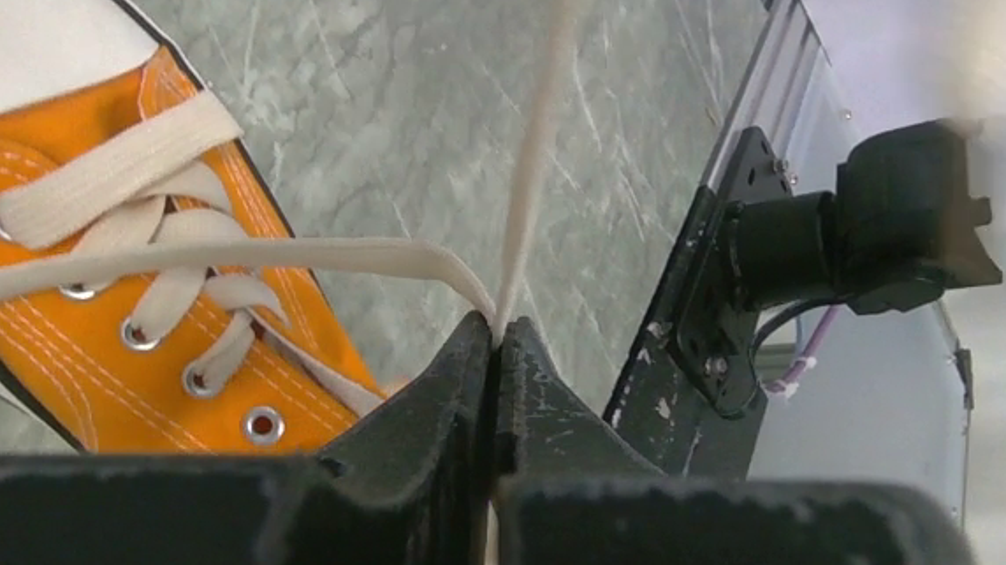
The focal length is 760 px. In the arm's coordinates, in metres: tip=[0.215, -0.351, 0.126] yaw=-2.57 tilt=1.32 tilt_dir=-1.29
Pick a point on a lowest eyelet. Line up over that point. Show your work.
Lowest eyelet: at (262, 421)
Going straight down, the gripper lands at: (315, 362)
Gap right in the image ~ -0.013 m
Gap up in the image ~ -0.016 m
Image right, in the arm's axes = (cos(yaw), sin(yaw)) = (cos(-2.57), sin(-2.57)) = (-0.841, -0.541)
Image up, in the arm's axes = (-sin(yaw), cos(yaw)) = (0.541, -0.841)
Move = gap right * image right + gap up * image up = -0.013 * (-0.841, -0.541) + (-0.016) * (0.541, -0.841) = (0.002, 0.020) m
Goal = tip + move = (0.215, -0.351) + (0.002, 0.020) = (0.217, -0.331) m
Length of the move = sqrt(0.002**2 + 0.020**2) = 0.02010 m
Already lined up (within 0.02 m)? 0.02010 >= 0.02, so no
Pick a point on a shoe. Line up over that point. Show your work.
Shoe: at (14, 132)
Going straight down, the gripper lands at: (315, 362)
Gap right in the image ~ -0.072 m
Gap up in the image ~ 0.039 m
Image right, in the arm's axes = (cos(yaw), sin(yaw)) = (cos(-2.57), sin(-2.57)) = (-0.841, -0.541)
Image up, in the arm's axes = (-sin(yaw), cos(yaw)) = (0.541, -0.841)
Move = gap right * image right + gap up * image up = -0.072 * (-0.841, -0.541) + 0.039 * (0.541, -0.841) = (0.082, 0.006) m
Goal = tip + move = (0.215, -0.351) + (0.082, 0.006) = (0.297, -0.345) m
Length of the move = sqrt(0.082**2 + 0.006**2) = 0.082 m
Already lined up (within 0.02 m)? 0.082 >= 0.02, so no
